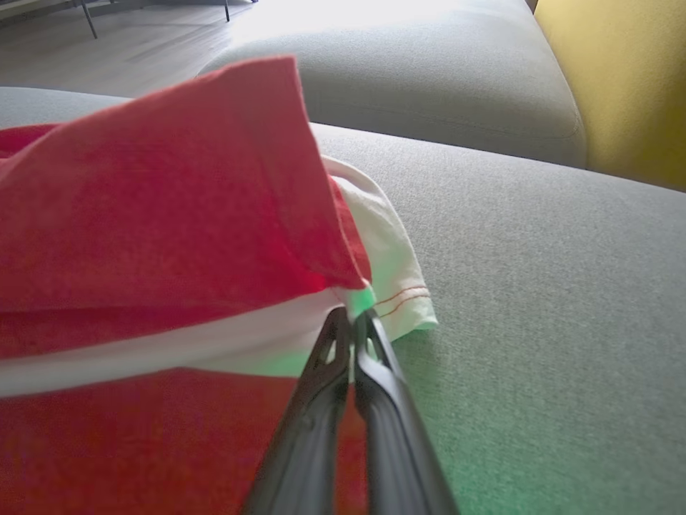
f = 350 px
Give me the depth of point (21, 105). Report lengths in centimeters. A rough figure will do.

32 cm or so.

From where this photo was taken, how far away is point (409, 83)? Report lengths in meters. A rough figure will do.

The depth is 0.46 m.

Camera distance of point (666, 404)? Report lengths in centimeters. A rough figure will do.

12 cm from the camera.

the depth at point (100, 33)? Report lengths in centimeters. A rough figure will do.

190 cm or so.

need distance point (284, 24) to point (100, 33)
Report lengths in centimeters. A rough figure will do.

Looks like 191 cm.

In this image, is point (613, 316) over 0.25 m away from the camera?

No.

